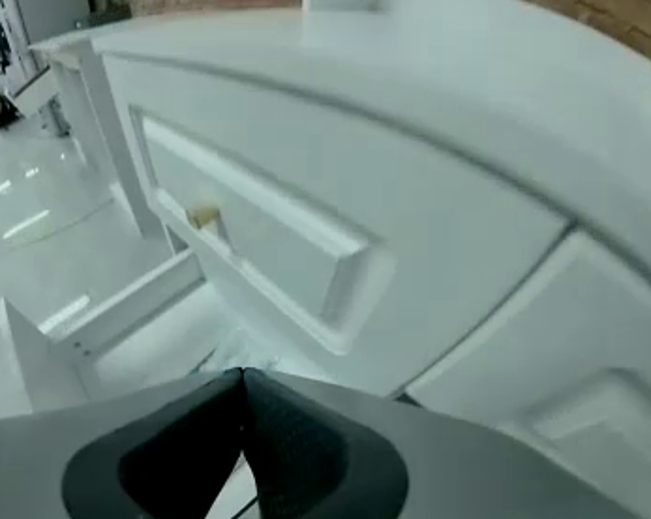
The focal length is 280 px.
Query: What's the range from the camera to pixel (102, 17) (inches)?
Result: about 29.1 inches
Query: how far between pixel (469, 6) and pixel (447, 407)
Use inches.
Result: about 25.0 inches
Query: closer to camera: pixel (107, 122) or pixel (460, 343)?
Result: pixel (460, 343)
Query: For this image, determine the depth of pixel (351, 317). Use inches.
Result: about 7.8 inches
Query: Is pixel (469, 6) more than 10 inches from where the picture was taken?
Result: yes
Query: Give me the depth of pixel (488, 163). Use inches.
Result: about 3.6 inches
